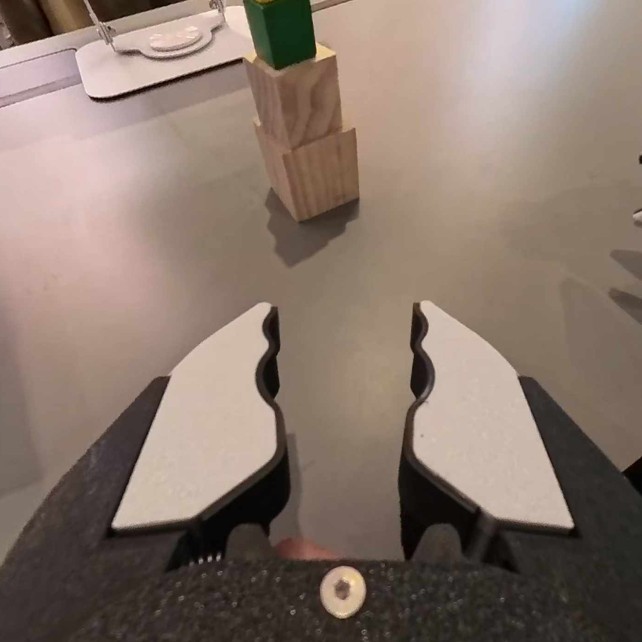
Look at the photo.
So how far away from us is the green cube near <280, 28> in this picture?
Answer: It's 18.8 centimetres away.
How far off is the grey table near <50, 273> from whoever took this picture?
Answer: Close to 26.8 centimetres.
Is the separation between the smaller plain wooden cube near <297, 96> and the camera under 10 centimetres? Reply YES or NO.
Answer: NO
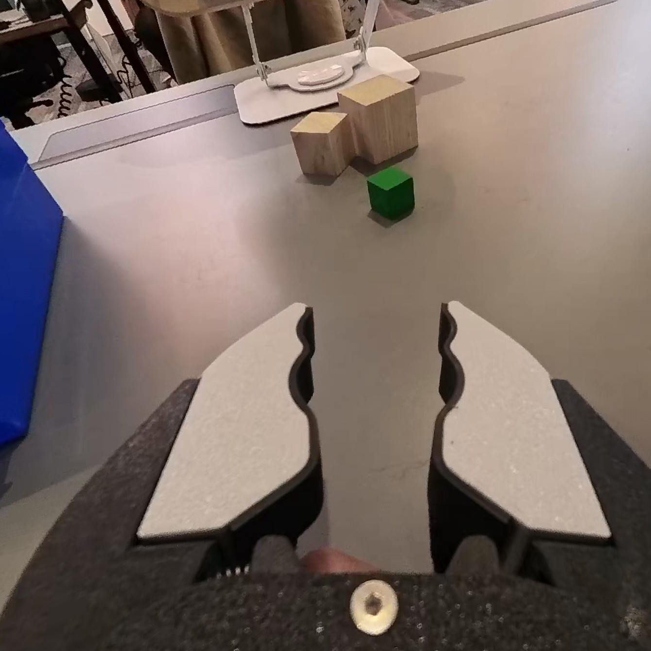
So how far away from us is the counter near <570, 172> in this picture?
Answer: It's 28.5 centimetres away.
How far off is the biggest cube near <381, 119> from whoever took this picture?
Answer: Close to 33.4 centimetres.
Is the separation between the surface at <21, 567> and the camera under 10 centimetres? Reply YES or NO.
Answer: NO
